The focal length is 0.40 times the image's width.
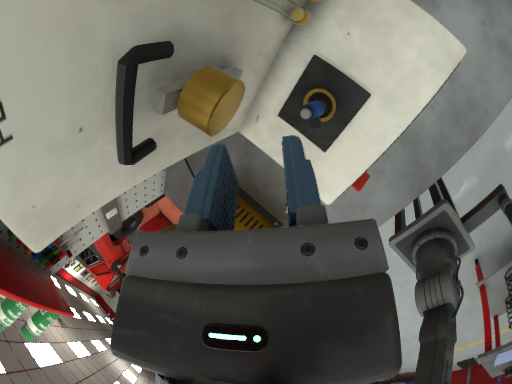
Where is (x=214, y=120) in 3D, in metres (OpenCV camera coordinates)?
(-0.031, -0.053, 0.144)

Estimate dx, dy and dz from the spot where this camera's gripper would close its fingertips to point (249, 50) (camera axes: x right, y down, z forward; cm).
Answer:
(-0.9, -15.6, 8.2)

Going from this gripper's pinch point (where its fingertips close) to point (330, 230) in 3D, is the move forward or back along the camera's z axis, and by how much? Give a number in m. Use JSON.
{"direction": "back", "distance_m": 0.066}

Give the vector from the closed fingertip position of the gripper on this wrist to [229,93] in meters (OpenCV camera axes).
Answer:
(-0.020, -0.052, 0.005)

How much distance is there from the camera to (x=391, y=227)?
1.313 m

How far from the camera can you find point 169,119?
19.8cm

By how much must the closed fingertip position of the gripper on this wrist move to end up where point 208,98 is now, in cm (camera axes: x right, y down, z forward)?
(-3.4, -4.6, -0.1)

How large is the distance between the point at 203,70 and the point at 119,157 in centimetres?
8.7

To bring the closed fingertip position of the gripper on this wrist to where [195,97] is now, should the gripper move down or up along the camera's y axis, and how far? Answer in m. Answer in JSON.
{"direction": "up", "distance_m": 0.048}

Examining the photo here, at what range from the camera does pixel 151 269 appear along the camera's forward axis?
6.5 cm

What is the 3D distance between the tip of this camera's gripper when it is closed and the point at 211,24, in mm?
138

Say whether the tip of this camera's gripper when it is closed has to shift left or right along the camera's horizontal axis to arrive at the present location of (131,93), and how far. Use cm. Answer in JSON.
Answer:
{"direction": "left", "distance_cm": 7.0}

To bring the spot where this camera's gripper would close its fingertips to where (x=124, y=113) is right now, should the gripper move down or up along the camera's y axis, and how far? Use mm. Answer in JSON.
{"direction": "up", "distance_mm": 27}

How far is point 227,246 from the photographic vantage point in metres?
0.067

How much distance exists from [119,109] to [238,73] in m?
0.147

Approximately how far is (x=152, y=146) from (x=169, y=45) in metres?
0.081

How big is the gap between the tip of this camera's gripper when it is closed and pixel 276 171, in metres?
0.409

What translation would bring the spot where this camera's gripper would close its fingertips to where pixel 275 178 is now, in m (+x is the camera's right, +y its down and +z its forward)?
(0.051, -0.018, 0.417)

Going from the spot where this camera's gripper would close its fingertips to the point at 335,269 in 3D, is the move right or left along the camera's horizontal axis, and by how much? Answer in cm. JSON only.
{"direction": "right", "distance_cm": 2.2}

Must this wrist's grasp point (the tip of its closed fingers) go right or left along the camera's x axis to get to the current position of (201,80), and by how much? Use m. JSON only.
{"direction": "left", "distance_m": 0.040}
